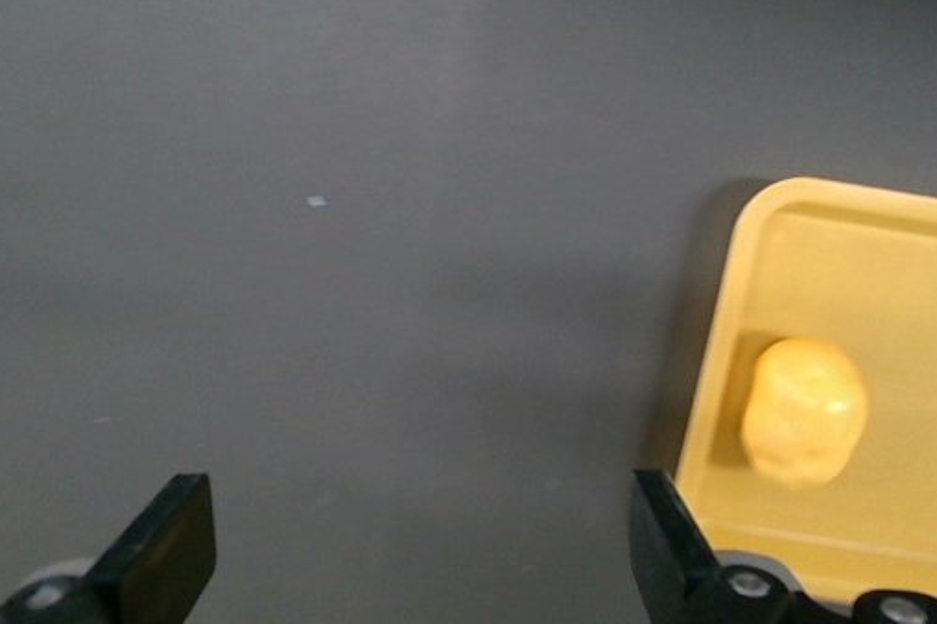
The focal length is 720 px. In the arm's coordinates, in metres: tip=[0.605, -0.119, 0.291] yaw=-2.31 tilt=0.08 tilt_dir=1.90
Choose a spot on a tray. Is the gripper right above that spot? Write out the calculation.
Tray: pixel (928, 287)
Spot straight below the gripper: (470, 272)
Offset right in the image ≈ 0.286 m
Offset up in the image ≈ -0.013 m
Image right, in the arm's axes = (cos(yaw), sin(yaw)) = (cos(-2.31), sin(-2.31)) = (-0.674, -0.739)
Image up, in the arm's axes = (-sin(yaw), cos(yaw)) = (0.739, -0.674)
Move = offset right × image right + offset up × image up = 0.286 × (-0.674, -0.739) + (-0.013) × (0.739, -0.674) = (-0.202, -0.203) m
Goal = tip + move = (0.605, -0.119) + (-0.202, -0.203) = (0.403, -0.322) m
Distance to move = √((-0.202)² + (-0.203)²) = 0.286 m
Lined up (within 0.02 m)? 0.286 ≥ 0.02, so no
